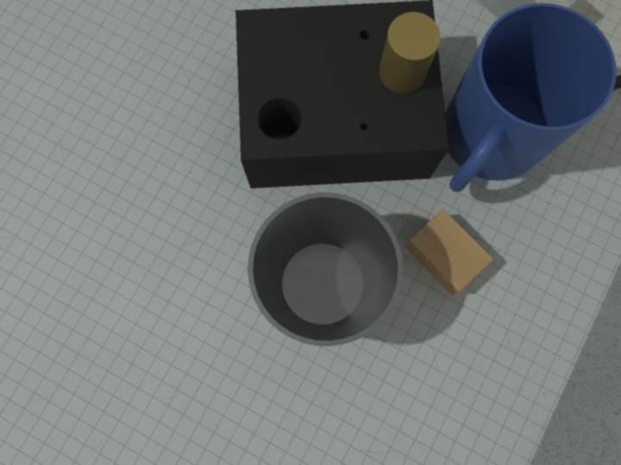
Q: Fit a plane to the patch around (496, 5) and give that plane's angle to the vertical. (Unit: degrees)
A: approx. 0°
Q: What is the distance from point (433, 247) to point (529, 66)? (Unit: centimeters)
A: approx. 14 cm
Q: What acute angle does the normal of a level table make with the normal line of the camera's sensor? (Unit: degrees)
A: approx. 12°
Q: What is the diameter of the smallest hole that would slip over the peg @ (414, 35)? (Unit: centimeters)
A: approx. 3 cm
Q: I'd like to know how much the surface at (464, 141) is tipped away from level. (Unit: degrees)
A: approx. 89°
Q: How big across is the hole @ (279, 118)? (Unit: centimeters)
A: approx. 3 cm
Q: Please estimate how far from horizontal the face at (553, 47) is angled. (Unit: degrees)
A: approx. 90°
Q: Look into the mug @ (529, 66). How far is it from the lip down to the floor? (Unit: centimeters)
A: approx. 10 cm
